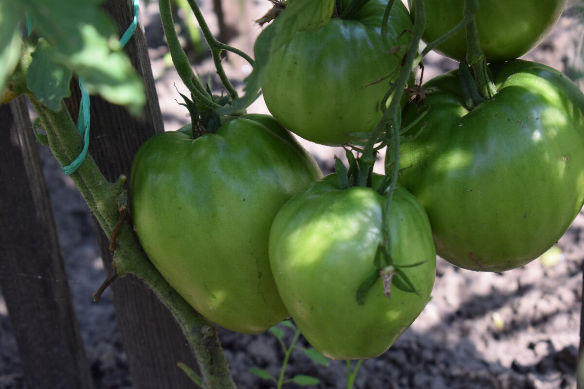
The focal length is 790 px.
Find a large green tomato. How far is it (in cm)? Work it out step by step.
Location: (219, 214)
Edges: (219, 129), (221, 325)
Span in the image = √((221 - 219)² + (325 - 129)²) = 196 px
Actual span ≈ 9.4 cm
Distance from the camera = focal length · actual span / span in the image = 790 · 9.4 / 196 = 37.9 cm
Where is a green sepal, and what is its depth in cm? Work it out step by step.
Location: (469, 87)
Edges: (461, 61), (474, 108)
Span in the image = √((474 - 461)² + (108 - 61)²) = 49 px
Actual span ≈ 2.3 cm
Distance from the camera = focal length · actual span / span in the image = 790 · 2.3 / 49 = 37.1 cm
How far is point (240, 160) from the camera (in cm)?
37.8
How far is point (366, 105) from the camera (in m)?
0.355
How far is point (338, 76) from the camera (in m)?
0.350
